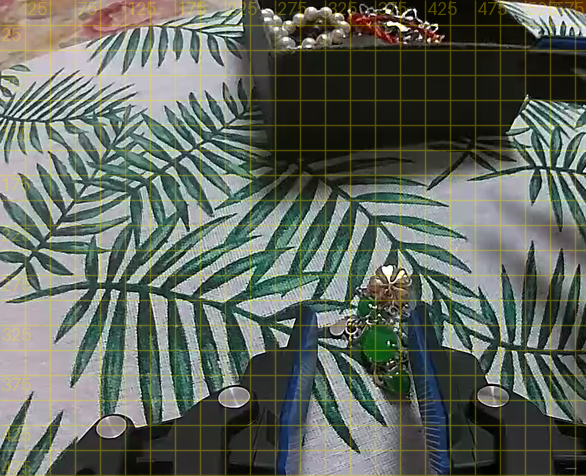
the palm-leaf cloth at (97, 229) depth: 16.1 cm
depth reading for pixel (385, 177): 17.7 cm
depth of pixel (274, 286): 14.8 cm
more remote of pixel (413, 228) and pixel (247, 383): pixel (413, 228)
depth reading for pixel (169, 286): 14.8 cm
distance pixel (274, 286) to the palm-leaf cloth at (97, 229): 8.0 cm
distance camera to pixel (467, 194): 17.2 cm
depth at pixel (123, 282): 14.8 cm
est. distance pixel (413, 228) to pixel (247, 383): 10.0 cm
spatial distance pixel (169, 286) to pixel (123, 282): 1.9 cm
